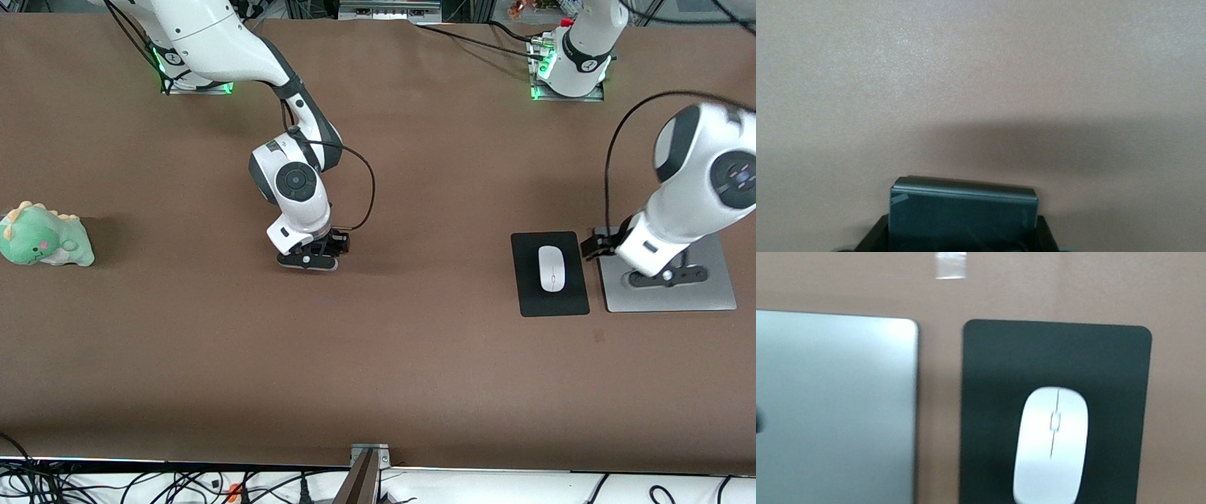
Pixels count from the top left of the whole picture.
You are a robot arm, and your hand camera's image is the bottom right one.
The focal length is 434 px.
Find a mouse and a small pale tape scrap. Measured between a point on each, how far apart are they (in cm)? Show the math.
Mouse: at (1052, 449), depth ≈ 37.7 cm
Small pale tape scrap: at (950, 259), depth ≈ 36.7 cm
Offset across the image ≈ 18.5 cm
Depth offset = 37.7 - 36.7 = 1.0 cm
Straight-line distance = √(offset across the image² + depth offset²) = √(18.5² + 1.0²) = 18.5 cm
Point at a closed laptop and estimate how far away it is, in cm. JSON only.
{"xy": [774, 423], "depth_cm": 38.9}
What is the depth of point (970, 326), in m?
0.38
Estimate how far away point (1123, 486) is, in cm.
39.3
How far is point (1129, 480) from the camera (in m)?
0.39
